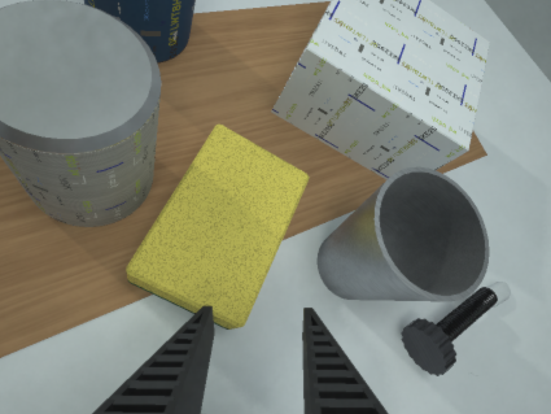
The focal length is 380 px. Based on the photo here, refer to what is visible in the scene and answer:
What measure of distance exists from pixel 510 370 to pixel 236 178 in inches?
10.76

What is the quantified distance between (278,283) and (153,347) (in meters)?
0.09

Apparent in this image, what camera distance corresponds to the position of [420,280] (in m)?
0.24

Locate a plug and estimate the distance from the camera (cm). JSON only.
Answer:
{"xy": [501, 291], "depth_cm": 32.2}

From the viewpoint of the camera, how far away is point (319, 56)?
249 millimetres

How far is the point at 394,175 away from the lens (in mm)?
209

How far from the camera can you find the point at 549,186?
401 mm

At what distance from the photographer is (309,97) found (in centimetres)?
28.4

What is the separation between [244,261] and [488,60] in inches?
15.66

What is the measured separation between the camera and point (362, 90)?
25.8 centimetres

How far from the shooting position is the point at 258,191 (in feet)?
0.82

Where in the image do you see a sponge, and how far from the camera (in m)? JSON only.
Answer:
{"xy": [219, 229], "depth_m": 0.233}

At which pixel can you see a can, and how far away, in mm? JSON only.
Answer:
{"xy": [65, 105], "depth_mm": 151}

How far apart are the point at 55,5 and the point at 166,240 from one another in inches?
4.82

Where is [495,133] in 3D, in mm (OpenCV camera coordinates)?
(237, -79, 402)

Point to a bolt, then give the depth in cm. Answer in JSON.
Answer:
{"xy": [434, 341], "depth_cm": 25.4}

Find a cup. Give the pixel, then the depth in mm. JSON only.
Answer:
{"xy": [414, 238], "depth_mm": 262}

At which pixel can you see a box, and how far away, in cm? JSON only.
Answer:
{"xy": [386, 75], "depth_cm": 26.2}

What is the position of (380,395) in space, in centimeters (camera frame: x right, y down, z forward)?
(7.4, 13.2, 26.8)

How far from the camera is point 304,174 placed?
0.27m
